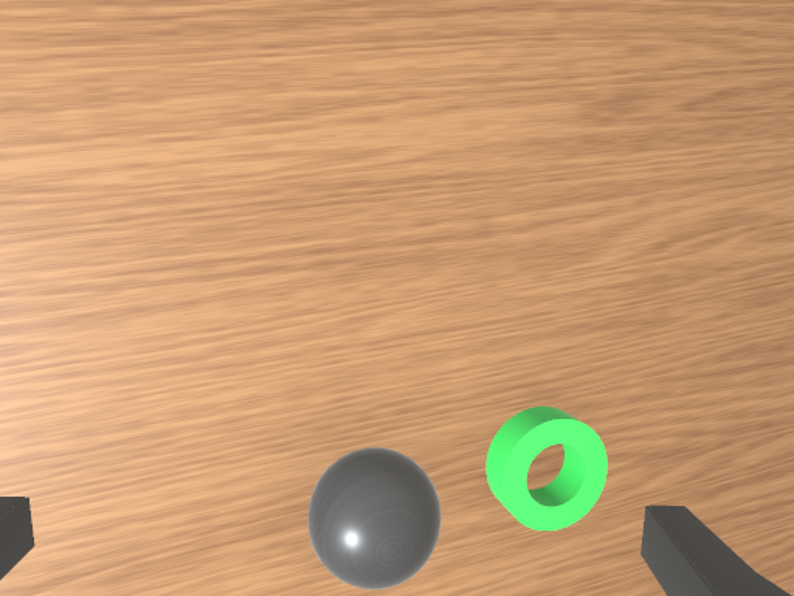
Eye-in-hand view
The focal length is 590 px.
Query: What do the fingertips have to move, sideways, up/down and forward/back, to reach pixel <248, 8>, in inches? Count right and up and forward as positive.
Result: [-2.0, +5.0, +6.4]
Query: The ball: still ahead of the fingertips after they advance 2 inches in the direction they face?
Result: Yes
Query: How far must I translate sideways so my jaws align with the roll of tape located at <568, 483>, in inches? Count right as positive.
Result: +3.8
Query: So is pixel <425, 433> left of the fingers, or right of them?
Result: right
Query: Left of the end effector or right of it, where's pixel <283, 469>?
Result: left
Query: What distance along the pointing axis separates the jaws from the roll of tape, in inches?
Result: 7.2
Query: Are you pointing at the ball closely enough that the miss is under 2 inches?
Result: No
Query: How far does the TCP still need to travel forward to reach the level of pixel <283, 469>, in inches?
Result: 6.1
